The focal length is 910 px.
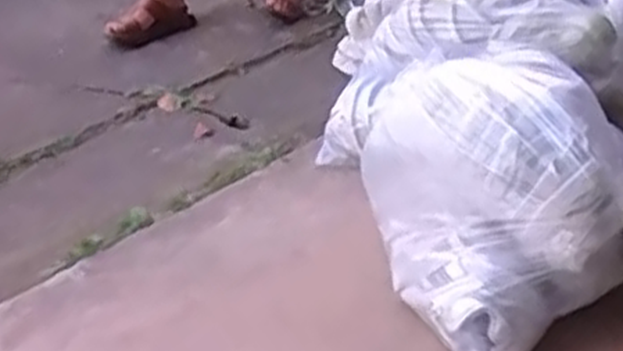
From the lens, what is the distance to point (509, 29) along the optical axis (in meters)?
1.56

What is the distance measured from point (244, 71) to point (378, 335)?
47.60 inches

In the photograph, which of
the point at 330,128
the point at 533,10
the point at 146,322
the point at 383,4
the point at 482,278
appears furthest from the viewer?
the point at 383,4

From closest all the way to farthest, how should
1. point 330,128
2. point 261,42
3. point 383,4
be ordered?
point 330,128, point 383,4, point 261,42

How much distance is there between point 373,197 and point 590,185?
43.0cm

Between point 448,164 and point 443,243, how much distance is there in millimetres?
110

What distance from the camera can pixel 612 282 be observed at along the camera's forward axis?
1.26 meters

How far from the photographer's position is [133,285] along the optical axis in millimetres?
1424

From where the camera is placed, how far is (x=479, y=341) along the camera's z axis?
117.1cm

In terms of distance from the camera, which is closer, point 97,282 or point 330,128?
point 97,282

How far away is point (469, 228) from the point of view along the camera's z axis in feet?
4.03

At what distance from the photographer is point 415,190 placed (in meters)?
1.36

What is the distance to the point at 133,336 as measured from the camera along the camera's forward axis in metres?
1.30

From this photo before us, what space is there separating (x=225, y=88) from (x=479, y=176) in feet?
3.71

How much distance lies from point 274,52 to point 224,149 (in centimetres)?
60.1

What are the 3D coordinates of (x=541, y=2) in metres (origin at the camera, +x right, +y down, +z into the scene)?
(0.381, -0.287, 1.525)

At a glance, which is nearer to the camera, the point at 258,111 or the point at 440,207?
the point at 440,207

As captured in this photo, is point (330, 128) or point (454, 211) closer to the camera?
point (454, 211)

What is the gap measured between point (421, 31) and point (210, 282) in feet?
2.09

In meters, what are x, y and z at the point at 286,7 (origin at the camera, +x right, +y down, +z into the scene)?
(-0.072, -0.481, 2.620)

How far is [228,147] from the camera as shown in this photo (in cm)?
191.5

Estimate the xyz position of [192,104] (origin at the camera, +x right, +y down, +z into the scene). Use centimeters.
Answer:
(-28.2, -16.7, 215.5)

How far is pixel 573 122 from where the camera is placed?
1223mm
